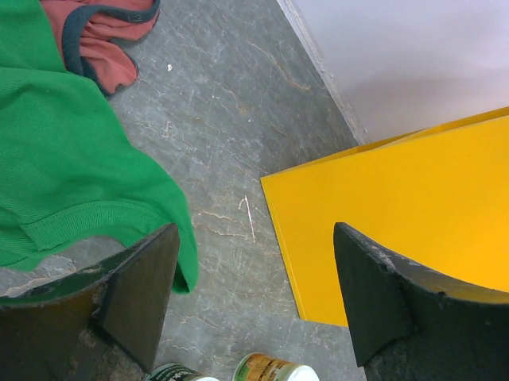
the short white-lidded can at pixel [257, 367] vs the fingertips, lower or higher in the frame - lower
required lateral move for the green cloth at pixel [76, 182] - left
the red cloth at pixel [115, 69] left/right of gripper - left
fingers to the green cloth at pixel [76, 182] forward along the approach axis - 9.6 cm
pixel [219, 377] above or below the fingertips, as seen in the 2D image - below
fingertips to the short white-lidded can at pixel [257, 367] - 31.0 cm
